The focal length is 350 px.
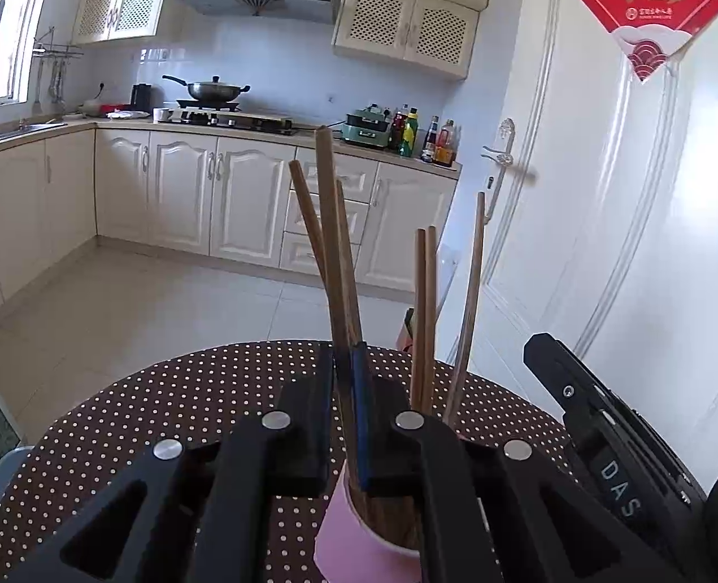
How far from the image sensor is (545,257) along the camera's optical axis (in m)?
0.565

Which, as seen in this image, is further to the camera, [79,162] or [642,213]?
[79,162]

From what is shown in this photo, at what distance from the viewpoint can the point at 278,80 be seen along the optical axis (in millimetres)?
1771

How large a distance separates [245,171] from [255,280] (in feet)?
1.876

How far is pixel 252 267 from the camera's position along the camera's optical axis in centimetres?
182.4

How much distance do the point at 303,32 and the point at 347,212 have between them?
1.156 meters

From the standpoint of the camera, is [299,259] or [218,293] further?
[299,259]

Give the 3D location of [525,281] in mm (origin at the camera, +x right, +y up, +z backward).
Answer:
(317, 16, -615)

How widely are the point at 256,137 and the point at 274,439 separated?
1.661 m

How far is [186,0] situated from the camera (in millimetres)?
1210

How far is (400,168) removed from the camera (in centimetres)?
158.9

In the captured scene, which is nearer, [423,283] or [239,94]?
[423,283]

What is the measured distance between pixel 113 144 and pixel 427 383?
2017 mm

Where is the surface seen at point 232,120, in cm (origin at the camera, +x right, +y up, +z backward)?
(-65.6, 88.7, -158.5)

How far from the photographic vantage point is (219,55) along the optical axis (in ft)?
5.425

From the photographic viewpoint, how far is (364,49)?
1.516 meters

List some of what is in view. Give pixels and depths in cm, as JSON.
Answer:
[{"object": "table", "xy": [142, 426], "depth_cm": 23.5}]

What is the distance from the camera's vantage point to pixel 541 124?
567 millimetres
